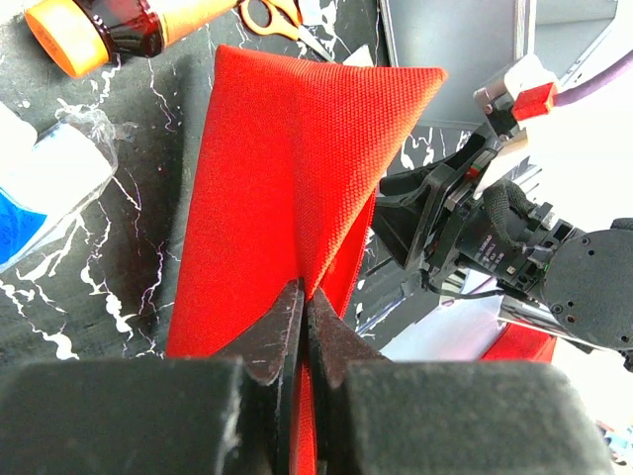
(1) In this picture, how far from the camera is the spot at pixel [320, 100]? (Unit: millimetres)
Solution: 133 mm
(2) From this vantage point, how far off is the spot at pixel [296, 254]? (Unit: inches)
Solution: 5.5 in
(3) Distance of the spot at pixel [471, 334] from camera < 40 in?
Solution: Yes
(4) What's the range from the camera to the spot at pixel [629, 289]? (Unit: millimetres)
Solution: 175 mm
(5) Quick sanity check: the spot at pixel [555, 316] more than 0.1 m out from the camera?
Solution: Yes
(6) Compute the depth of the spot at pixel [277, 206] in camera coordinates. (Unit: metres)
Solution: 0.149 m
